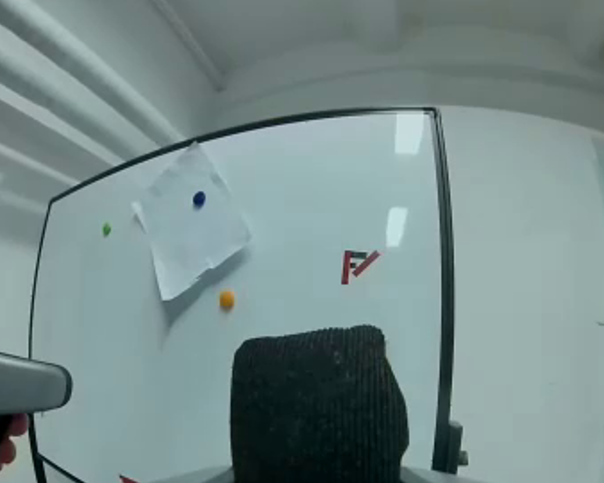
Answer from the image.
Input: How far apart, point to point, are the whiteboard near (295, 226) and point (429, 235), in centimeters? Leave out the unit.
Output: 22.6
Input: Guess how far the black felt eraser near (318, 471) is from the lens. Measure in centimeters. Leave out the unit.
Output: 6.2
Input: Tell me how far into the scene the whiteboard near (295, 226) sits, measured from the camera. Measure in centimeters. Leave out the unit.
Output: 48.8
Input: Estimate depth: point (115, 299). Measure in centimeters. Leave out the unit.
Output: 56.3
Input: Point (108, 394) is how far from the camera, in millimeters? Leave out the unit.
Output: 486
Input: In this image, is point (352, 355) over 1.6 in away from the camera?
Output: Yes.
